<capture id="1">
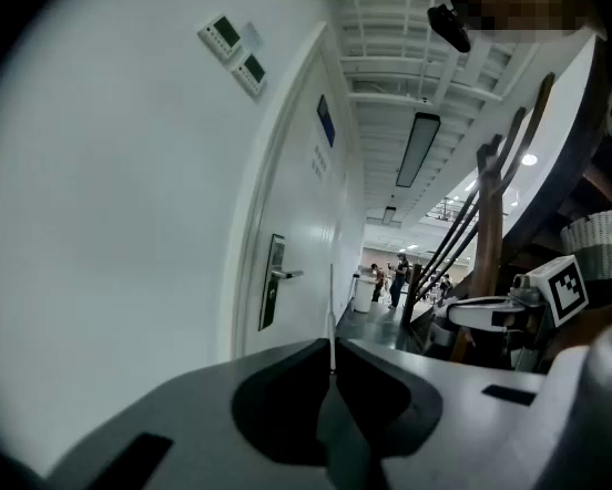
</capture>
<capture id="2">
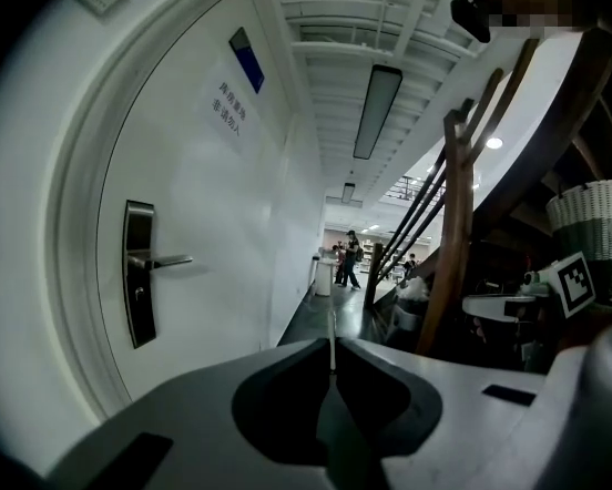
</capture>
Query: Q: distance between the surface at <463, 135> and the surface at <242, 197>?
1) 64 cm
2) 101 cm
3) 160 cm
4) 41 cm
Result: 3) 160 cm
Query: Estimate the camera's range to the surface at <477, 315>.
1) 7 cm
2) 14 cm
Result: 2) 14 cm
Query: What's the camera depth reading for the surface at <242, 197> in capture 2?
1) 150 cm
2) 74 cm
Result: 2) 74 cm
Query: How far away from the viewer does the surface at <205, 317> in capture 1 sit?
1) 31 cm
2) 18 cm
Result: 1) 31 cm
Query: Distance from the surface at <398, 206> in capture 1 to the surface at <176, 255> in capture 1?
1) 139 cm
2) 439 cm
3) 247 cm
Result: 2) 439 cm
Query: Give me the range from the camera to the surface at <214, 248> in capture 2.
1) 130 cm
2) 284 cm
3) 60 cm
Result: 3) 60 cm
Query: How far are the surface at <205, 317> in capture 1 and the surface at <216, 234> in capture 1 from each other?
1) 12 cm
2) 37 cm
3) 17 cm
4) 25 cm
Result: 3) 17 cm
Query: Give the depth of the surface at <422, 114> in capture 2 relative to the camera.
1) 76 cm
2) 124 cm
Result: 2) 124 cm
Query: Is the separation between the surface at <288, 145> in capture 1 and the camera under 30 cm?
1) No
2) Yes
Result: 1) No
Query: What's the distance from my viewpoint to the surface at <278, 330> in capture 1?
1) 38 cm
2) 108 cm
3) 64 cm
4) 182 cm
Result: 3) 64 cm
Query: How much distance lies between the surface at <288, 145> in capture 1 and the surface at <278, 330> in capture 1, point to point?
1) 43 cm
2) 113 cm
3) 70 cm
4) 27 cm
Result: 3) 70 cm
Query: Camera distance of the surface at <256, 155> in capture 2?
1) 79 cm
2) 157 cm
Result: 1) 79 cm
